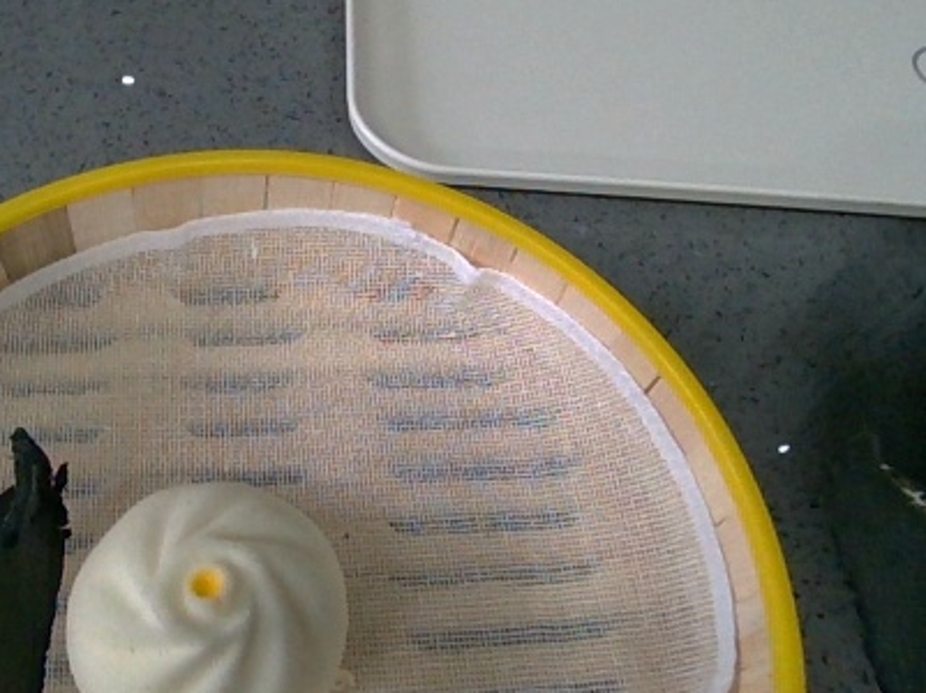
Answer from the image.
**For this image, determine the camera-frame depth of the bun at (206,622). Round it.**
17 cm

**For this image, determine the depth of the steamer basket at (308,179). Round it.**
24 cm

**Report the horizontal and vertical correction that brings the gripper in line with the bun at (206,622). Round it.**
left 4 cm, down 7 cm

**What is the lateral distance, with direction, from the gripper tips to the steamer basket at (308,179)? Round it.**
left 2 cm

